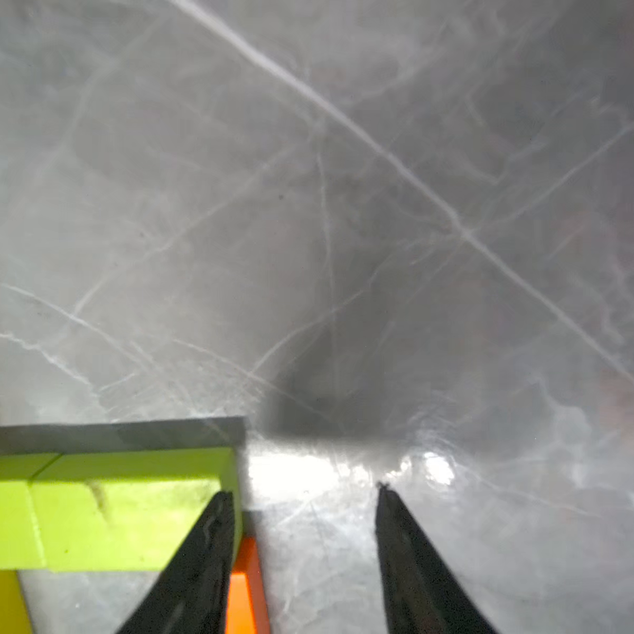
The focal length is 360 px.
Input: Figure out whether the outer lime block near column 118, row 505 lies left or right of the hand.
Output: left
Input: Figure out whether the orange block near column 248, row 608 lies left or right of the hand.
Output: left
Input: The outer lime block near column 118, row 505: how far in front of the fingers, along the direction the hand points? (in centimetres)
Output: 1.0
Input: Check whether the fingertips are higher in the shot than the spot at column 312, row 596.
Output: yes
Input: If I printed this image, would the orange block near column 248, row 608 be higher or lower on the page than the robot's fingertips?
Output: lower
